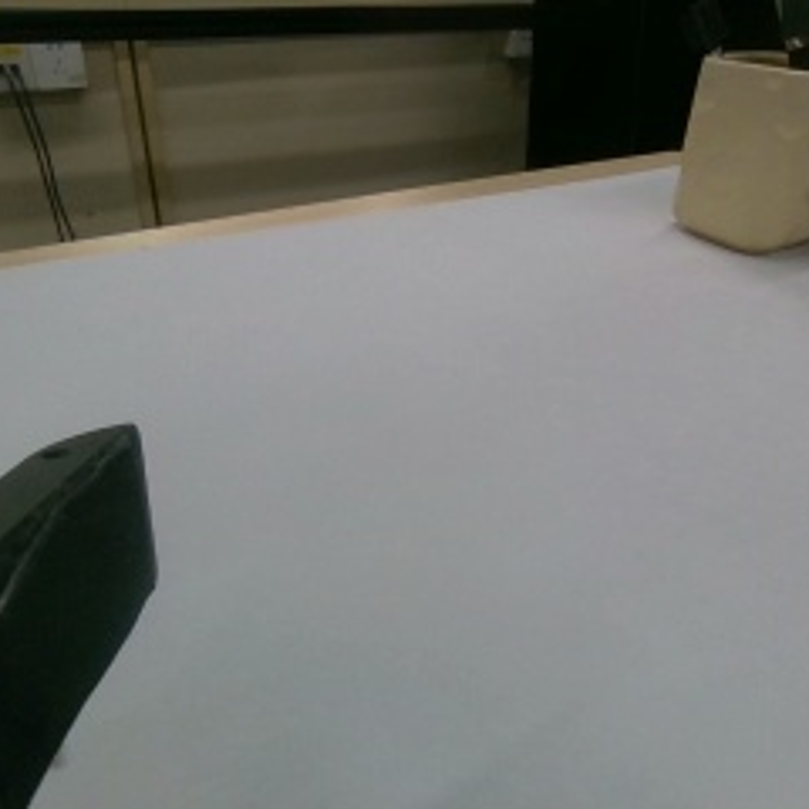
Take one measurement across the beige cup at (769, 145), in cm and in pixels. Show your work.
Actual size: about 10.6 cm
Edges: (743, 251), (789, 68)
Size in the image = sqrt((789 - 743)^2 + (251 - 68)^2) = 189 px
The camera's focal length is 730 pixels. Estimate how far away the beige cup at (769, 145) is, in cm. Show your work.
Depth = focal length * actual size / size in the image = 730 * 10.6 / 189 = 40.9 cm
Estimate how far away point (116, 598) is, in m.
0.08
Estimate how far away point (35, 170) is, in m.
1.33
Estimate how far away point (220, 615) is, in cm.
20.8
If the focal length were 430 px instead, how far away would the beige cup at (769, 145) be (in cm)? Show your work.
Depth = focal length * actual size / size in the image = 430 * 10.6 / 189 = 24.1 cm
